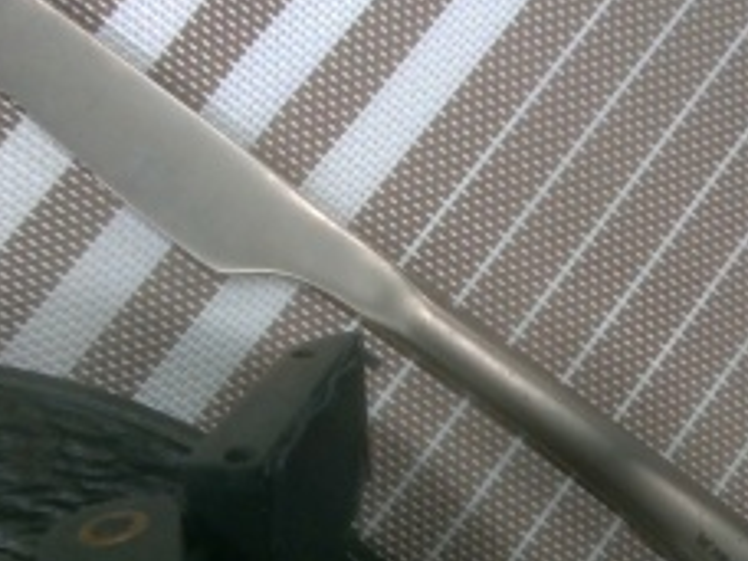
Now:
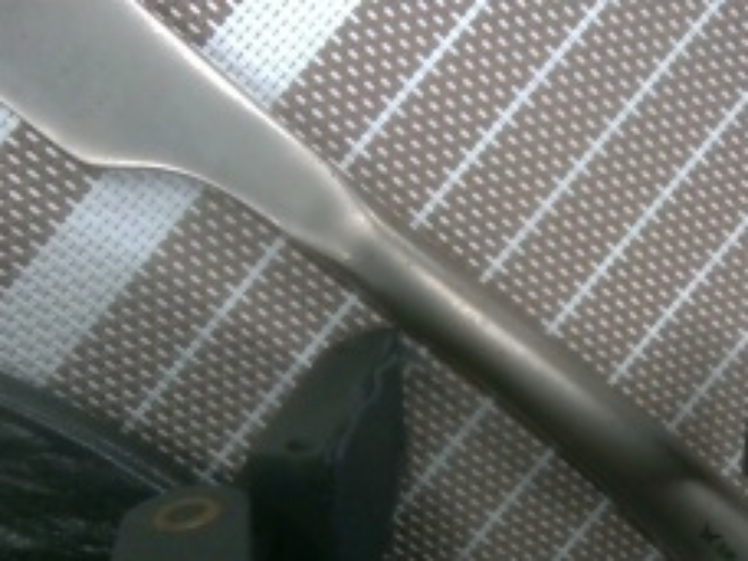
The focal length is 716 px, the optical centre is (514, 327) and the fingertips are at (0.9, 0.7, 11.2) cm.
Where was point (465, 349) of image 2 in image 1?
[497, 398]
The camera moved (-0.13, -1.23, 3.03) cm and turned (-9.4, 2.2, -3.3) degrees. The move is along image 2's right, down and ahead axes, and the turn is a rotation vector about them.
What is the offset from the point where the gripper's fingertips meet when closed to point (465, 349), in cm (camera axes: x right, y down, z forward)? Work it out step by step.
Match in image 1: (497, 398)
Lens distortion: small
Corrected for the turn = (497, 398) rotated by (9.4, -2.2, 3.3) degrees = (469, 278)
Shift in y = 278 - 349 = -71 px
Pixels from centre = 278 - 327 = -49 px
Depth = (focal length * move down - pixels from centre * move ahead) / shift = (716 * (-1.23) - (-49) * 3.03) / (-71) = (-880.68 - (-148.47)) / (-71) = -732.21 / (-71) = 10.3 cm
Right of the camera = (x - centre x) * depth / focal length = (465 - 514) * 10.3 / 716 = -0.7 cm
Down from the camera = (y - centre y) * depth / focal length = (349 - 327) * 10.3 / 716 = 0.3 cm
From the fingertips = (right, down, depth) - fingertips = (-0.7, 0.3, 10.3) - (0.9, 0.7, 11.2) = (-1.6, -0.4, -0.9) cm
Would the fingertips close on that exact spot? yes
